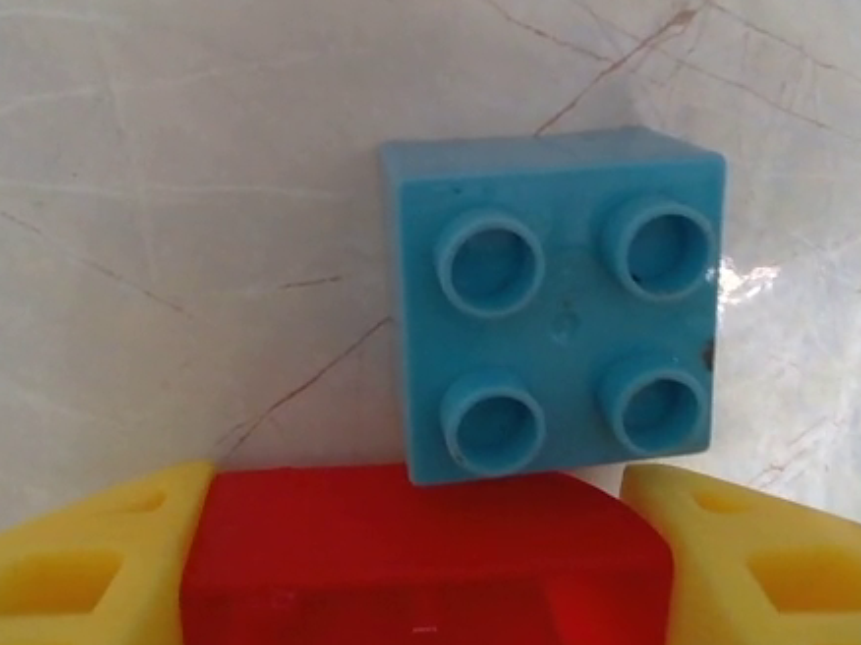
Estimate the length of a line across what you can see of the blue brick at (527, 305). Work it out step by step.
Physical span ≈ 3.2 cm
Edges: (394, 314), (715, 293)
Span in pixels = √((715 − 394)² + (314 − 293)²) = 322 px
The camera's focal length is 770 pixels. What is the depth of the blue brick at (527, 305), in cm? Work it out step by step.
Depth = focal length × physical span / span in pixels = 770 × 3.2 / 322 = 7.7 cm
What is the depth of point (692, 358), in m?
0.077
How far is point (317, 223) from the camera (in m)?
0.088
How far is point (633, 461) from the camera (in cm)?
8.7
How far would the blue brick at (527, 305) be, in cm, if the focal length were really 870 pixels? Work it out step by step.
Depth = focal length × physical span / span in pixels = 870 × 3.2 / 322 = 8.6 cm
